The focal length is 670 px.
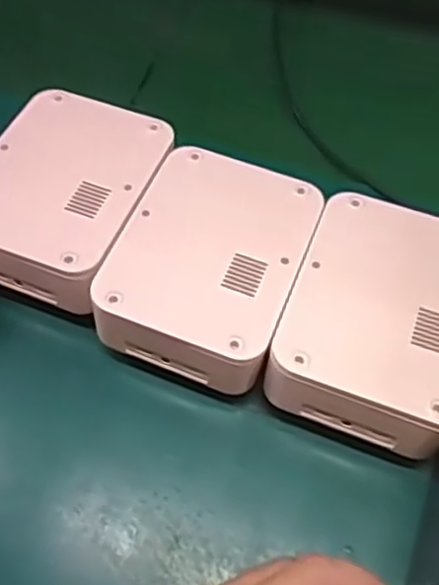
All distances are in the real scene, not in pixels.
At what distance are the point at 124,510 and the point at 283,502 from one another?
3.37 inches

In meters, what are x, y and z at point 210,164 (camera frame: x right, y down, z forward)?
(-0.006, -0.077, 0.402)

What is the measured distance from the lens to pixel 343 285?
1.176ft

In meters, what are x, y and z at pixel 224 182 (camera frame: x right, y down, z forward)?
(0.003, -0.065, 0.395)

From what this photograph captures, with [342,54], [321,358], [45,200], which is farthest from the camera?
[342,54]

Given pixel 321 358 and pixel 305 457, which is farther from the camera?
pixel 305 457

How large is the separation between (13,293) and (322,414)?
0.19 metres

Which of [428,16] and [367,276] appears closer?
[367,276]

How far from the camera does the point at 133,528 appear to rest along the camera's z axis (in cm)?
35.2

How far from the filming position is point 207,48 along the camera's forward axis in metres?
0.55

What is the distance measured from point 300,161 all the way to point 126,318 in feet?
1.07

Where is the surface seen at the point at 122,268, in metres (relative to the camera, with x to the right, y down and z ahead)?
(-0.052, -0.013, 0.355)

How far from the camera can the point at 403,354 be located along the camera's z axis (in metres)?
0.34

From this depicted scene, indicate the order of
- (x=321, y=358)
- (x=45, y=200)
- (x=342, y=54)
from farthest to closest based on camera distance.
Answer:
(x=342, y=54) > (x=45, y=200) > (x=321, y=358)

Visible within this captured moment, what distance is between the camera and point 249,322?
1.127ft

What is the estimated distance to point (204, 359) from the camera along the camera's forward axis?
0.35m

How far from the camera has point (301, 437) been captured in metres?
0.38

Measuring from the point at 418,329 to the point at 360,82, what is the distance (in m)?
0.34

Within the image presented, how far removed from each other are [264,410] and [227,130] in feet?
0.93

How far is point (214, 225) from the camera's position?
377 mm

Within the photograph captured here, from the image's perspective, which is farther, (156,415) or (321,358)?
(156,415)

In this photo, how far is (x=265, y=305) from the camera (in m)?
0.35

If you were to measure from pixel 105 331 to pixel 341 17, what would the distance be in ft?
1.28
